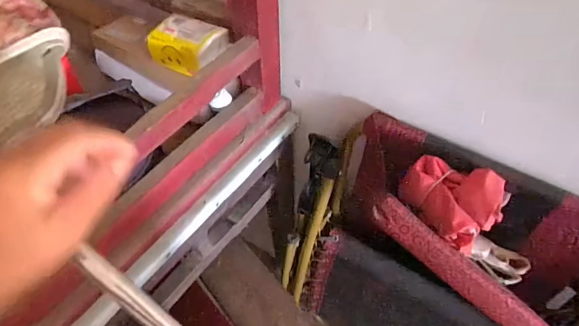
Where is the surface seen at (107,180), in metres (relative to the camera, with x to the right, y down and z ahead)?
(-0.121, 0.011, 0.259)

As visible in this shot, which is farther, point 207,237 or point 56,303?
point 207,237

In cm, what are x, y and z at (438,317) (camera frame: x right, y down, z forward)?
(33.9, 35.0, 89.0)

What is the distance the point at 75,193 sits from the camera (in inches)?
9.67

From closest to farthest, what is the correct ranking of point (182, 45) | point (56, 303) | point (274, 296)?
point (56, 303) < point (182, 45) < point (274, 296)

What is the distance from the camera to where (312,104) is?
0.87 metres

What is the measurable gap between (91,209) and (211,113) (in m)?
0.52

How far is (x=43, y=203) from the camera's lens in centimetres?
23.4

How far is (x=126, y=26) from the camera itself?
857 mm

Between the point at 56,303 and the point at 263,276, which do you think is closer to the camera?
the point at 56,303

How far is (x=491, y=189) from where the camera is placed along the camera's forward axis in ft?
2.01

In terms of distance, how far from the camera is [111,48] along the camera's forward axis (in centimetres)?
85.2

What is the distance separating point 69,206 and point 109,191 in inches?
1.00

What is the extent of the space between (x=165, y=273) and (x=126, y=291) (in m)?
0.36

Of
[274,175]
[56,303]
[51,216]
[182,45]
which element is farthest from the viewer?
[274,175]

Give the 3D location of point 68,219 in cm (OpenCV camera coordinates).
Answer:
(-13.8, 3.5, 24.4)

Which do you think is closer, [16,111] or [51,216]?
[51,216]

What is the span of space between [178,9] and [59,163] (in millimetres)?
666

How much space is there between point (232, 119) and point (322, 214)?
29.7 cm

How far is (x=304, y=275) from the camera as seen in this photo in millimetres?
984

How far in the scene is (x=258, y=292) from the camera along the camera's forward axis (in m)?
1.06

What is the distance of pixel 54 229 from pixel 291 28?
0.65m

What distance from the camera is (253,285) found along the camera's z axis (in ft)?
3.48
